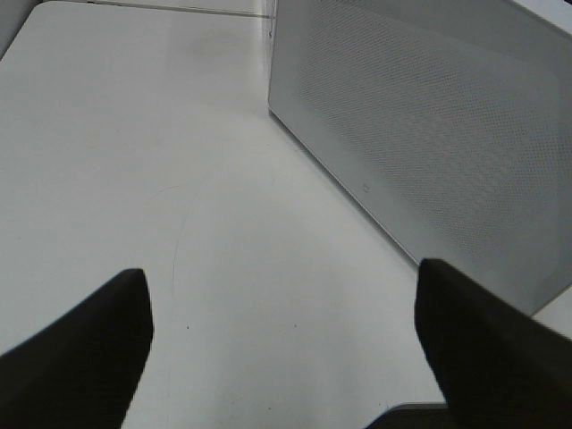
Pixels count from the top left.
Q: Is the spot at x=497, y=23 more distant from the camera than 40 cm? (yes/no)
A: No.
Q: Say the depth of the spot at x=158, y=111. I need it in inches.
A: 21 in.
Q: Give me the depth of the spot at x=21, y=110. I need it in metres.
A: 0.51 m.
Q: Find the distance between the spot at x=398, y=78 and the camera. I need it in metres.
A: 0.33 m.
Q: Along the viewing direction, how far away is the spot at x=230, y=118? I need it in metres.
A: 0.53 m.
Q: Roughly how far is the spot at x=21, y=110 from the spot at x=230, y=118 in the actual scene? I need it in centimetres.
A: 24 cm.
